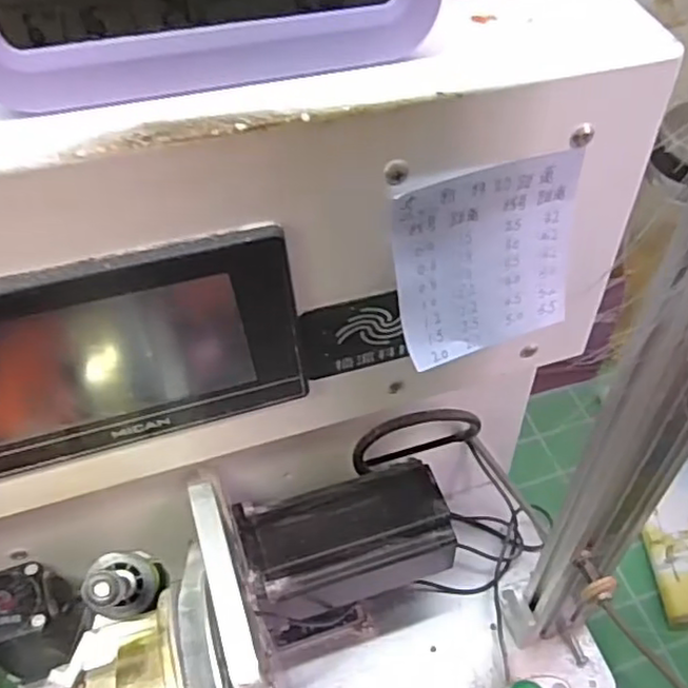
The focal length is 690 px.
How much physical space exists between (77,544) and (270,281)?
0.234 meters

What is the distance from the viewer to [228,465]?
0.393 metres

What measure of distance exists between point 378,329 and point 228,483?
159 millimetres

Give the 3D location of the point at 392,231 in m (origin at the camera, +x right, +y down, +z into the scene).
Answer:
(0.019, -0.038, 0.257)

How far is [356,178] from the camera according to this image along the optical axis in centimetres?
23.8

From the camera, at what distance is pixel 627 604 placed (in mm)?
444

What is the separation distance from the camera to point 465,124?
9.30 inches

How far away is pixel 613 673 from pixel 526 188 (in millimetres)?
322

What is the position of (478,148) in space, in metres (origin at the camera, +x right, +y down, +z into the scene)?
(0.047, -0.063, 0.244)

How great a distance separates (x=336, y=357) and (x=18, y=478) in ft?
0.442

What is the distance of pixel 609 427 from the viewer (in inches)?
10.15

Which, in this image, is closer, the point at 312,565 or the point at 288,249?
the point at 288,249

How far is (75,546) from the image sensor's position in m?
0.395

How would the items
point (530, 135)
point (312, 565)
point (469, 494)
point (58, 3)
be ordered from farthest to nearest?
1. point (469, 494)
2. point (312, 565)
3. point (530, 135)
4. point (58, 3)

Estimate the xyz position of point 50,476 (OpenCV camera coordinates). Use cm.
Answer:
(-11.7, 5.6, 29.1)

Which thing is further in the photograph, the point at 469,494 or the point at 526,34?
the point at 469,494

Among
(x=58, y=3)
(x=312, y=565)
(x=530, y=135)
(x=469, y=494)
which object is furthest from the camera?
(x=469, y=494)

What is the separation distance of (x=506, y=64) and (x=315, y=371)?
132mm

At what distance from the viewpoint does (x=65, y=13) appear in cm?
20.9

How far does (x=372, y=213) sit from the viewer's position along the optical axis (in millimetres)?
249

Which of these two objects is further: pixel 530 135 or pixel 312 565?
pixel 312 565

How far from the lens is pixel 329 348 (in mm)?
287

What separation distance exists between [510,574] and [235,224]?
312mm
